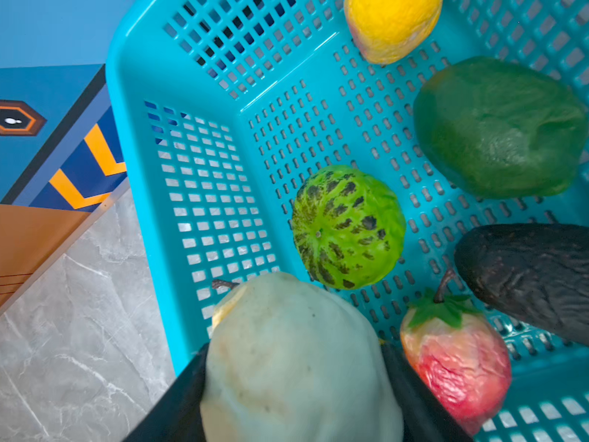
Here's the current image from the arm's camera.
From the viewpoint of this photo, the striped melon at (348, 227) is 131 millimetres away.
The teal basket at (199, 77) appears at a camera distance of 214 millimetres.
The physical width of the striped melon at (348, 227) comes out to 66 millimetres.
